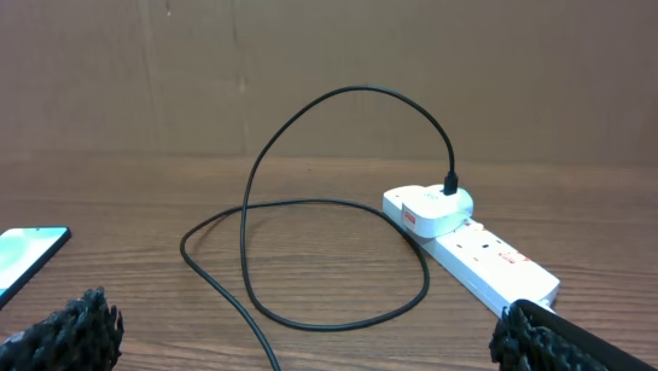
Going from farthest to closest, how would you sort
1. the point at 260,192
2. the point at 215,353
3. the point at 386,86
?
the point at 386,86, the point at 260,192, the point at 215,353

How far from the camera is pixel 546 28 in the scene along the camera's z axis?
0.538 metres

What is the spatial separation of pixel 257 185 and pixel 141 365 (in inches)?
11.66

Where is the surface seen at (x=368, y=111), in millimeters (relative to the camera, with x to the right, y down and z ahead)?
(61, -115, 608)

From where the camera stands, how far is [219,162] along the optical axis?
622 mm

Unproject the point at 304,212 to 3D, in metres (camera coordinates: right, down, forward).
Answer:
(-0.031, 0.033, 0.490)

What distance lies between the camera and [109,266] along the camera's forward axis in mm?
395

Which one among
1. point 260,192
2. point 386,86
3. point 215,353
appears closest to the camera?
point 215,353

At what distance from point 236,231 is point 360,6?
35.0cm

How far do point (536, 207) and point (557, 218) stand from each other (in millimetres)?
27

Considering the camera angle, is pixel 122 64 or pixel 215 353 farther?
pixel 122 64

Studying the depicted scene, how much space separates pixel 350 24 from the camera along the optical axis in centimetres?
55.3

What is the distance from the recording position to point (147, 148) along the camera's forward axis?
657 mm

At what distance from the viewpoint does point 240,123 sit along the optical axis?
0.628 metres

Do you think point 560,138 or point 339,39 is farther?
point 560,138

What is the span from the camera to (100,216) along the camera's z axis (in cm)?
47.8

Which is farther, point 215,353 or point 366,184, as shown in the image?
point 366,184

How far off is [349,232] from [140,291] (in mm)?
224

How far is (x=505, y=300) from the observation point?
32.5 centimetres

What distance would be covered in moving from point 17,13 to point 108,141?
0.747ft

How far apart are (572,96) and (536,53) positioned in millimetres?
88

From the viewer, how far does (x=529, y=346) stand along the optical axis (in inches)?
3.46

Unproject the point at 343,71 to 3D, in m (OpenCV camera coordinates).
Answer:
(0.021, -0.170, 0.583)
